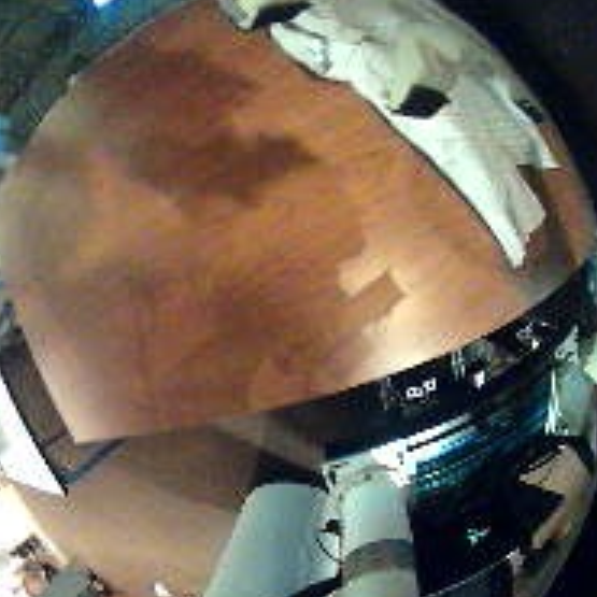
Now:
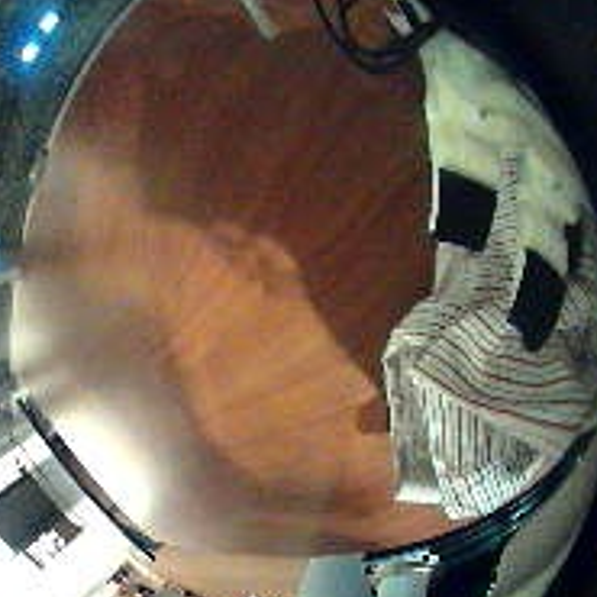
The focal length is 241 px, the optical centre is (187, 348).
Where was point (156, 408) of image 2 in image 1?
[151, 190]
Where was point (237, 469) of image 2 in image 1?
[217, 246]
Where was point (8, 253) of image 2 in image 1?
[14, 142]
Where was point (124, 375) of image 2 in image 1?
[129, 165]
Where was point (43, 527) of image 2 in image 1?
out of view
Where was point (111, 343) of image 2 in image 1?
[130, 137]
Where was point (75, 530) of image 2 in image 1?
out of view
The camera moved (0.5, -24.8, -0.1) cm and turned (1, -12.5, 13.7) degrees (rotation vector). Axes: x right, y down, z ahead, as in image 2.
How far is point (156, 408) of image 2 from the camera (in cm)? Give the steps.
In image 1: (151, 190)
Lens distortion: too large to triangulate
Estimated depth ≈ 27.2 cm
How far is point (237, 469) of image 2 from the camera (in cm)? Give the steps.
In image 1: (217, 246)
Lens distortion: too large to triangulate
Estimated depth ≈ 24.1 cm
